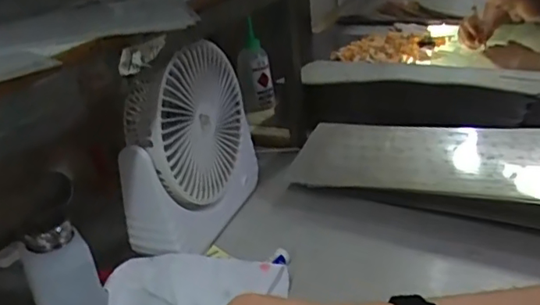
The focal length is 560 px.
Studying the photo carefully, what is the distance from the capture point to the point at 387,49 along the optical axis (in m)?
1.379

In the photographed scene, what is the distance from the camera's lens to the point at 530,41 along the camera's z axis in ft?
5.063

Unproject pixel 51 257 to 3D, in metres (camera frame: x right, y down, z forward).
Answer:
(-0.189, 0.091, 0.487)

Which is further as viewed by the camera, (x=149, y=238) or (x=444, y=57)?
(x=444, y=57)

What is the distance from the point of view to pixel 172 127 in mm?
533

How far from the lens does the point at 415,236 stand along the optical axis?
0.582m

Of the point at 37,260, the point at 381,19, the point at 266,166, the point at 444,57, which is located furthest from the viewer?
the point at 381,19

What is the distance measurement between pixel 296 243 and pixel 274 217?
0.053m

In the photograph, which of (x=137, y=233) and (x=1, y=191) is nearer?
(x=137, y=233)

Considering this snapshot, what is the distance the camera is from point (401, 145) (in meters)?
0.664

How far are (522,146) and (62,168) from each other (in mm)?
574

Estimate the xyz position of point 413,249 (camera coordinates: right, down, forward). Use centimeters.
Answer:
(14.5, 9.8, 56.8)

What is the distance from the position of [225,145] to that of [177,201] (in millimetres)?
100

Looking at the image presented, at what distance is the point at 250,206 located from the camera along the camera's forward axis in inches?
26.26

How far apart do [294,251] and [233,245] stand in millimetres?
67

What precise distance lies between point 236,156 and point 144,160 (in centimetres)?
15.5

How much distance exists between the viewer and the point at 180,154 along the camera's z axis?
0.549m

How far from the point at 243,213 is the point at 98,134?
9.28 inches

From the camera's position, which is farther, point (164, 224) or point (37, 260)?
point (164, 224)

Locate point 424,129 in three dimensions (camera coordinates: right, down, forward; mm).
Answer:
(184, -27, 672)

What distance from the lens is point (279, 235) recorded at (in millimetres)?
629

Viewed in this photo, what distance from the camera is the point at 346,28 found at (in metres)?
1.902

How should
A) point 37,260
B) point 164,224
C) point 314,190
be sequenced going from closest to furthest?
point 37,260 < point 164,224 < point 314,190
